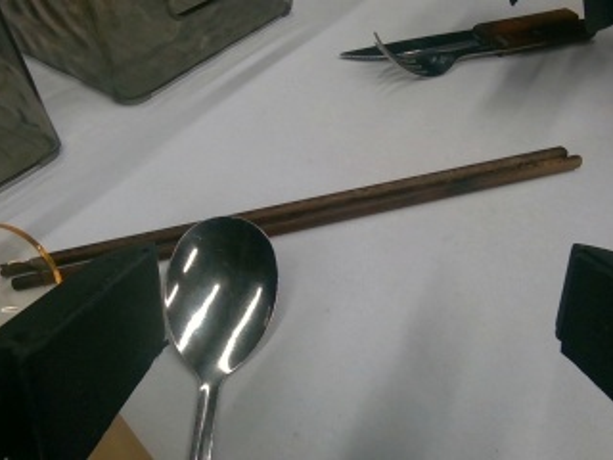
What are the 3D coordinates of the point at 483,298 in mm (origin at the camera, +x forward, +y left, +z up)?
(157, -68, -26)

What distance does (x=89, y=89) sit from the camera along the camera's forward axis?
0.710ft

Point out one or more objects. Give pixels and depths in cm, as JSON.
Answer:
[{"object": "metal spoon", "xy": [221, 288], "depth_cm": 13.5}]

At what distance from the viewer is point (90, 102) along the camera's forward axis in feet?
0.689

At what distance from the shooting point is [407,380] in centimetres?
13.5

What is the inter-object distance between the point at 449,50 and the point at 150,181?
0.205 metres

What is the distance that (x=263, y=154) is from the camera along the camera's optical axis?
197 millimetres

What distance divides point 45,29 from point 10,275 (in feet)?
0.419

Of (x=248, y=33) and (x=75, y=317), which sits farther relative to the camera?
(x=248, y=33)

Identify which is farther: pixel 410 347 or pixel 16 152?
pixel 16 152

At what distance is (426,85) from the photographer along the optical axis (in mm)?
247

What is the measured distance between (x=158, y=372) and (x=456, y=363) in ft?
0.320

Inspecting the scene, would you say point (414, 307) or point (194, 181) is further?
point (194, 181)

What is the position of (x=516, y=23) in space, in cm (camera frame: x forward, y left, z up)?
(29.1, -15.1, 14.8)

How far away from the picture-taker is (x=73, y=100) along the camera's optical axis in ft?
0.688

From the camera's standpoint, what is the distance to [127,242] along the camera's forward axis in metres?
0.158

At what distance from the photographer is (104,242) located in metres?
0.157

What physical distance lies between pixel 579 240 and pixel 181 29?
0.215 meters
